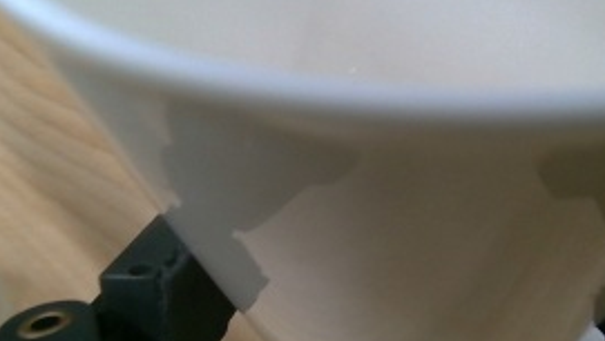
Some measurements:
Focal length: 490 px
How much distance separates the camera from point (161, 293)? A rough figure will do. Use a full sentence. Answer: Looking through the camera, point (161, 293) is about 0.07 m away.
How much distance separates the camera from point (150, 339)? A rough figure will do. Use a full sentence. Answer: Looking through the camera, point (150, 339) is about 0.07 m away.
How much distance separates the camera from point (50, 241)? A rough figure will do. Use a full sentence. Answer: Looking through the camera, point (50, 241) is about 0.21 m away.
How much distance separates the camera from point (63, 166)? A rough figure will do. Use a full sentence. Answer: Looking through the camera, point (63, 166) is about 0.24 m away.
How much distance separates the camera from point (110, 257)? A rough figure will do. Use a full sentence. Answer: Looking through the camera, point (110, 257) is about 0.21 m away.
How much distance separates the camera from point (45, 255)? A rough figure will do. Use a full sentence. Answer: Looking through the camera, point (45, 255) is about 0.21 m away.
